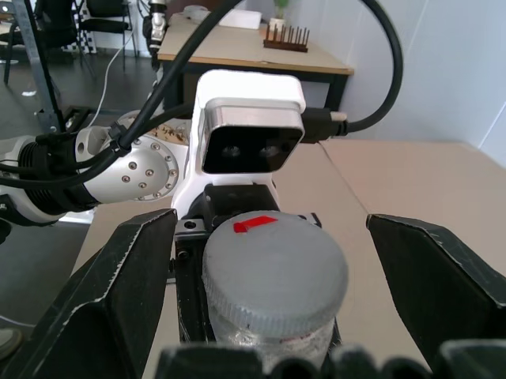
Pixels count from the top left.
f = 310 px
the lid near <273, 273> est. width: 44 mm.
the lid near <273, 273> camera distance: 92 mm.
